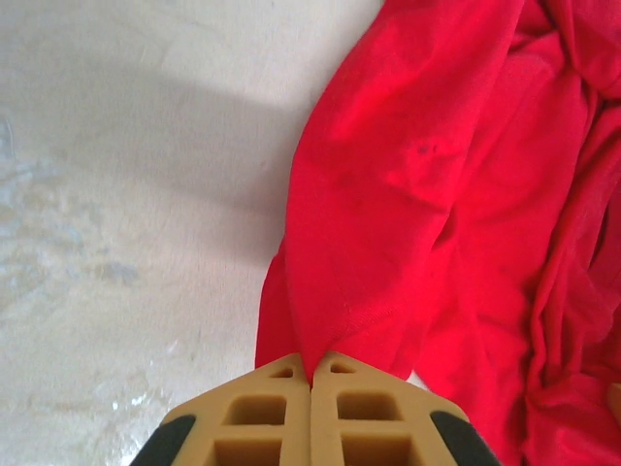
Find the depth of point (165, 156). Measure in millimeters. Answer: around 189 mm
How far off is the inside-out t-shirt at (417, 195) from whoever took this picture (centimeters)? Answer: around 21.2 cm
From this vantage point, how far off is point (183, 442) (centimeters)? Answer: around 5.7 cm
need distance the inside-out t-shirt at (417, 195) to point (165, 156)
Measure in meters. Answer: around 0.136 m
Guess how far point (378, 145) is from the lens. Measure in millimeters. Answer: around 212 mm
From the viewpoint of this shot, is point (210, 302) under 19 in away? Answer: yes
